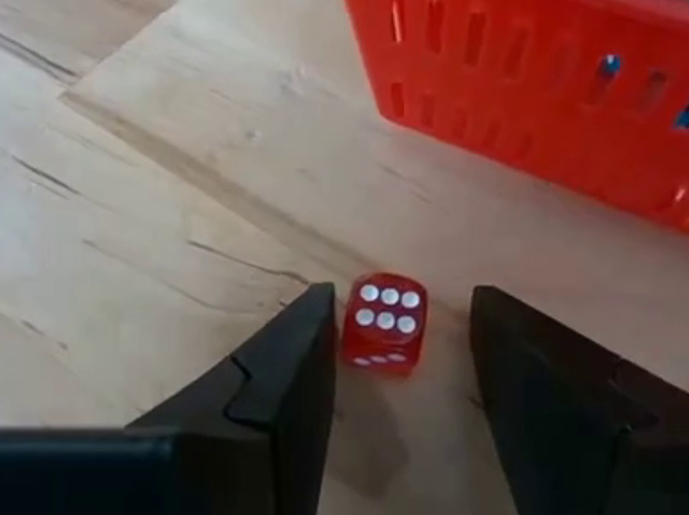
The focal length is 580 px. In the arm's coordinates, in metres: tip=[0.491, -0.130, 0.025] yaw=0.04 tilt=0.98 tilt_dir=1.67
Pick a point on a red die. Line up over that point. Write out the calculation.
Red die: pixel (387, 324)
Spot straight below the gripper: (407, 321)
Error right in the image ≈ -0.003 m
Error up in the image ≈ -0.005 m
Image right, in the arm's axes = (cos(yaw), sin(yaw)) = (cos(0.04), sin(0.04)) = (0.999, 0.040)
Image up, in the arm's axes = (-sin(yaw), cos(yaw)) = (-0.040, 0.999)
Move = error right × image right + error up × image up = -0.003 × (0.999, 0.040) + (-0.005) × (-0.040, 0.999) = (-0.003, -0.005) m
Goal = tip + move = (0.491, -0.130) + (-0.003, -0.005) = (0.488, -0.135) m
Length of the move = √((-0.003)² + (-0.005)²) = 0.006 m
Lined up already (within 0.02 m)? 0.006 < 0.02, so yes
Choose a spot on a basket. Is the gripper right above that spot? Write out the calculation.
Basket: pixel (528, 50)
Spot straight below the gripper: (407, 321)
Error right in the image ≈ 0.022 m
Error up in the image ≈ 0.026 m
Image right, in the arm's axes = (cos(yaw), sin(yaw)) = (cos(0.04), sin(0.04)) = (0.999, 0.040)
Image up, in the arm's axes = (-sin(yaw), cos(yaw)) = (-0.040, 0.999)
Move = error right × image right + error up × image up = 0.022 × (0.999, 0.040) + 0.026 × (-0.040, 0.999) = (0.021, 0.027) m
Goal = tip + move = (0.491, -0.130) + (0.021, 0.027) = (0.512, -0.103) m
Length of the move = √(0.021² + 0.027²) = 0.034 m
Lined up (within 0.02 m)? 0.034 ≥ 0.02, so no
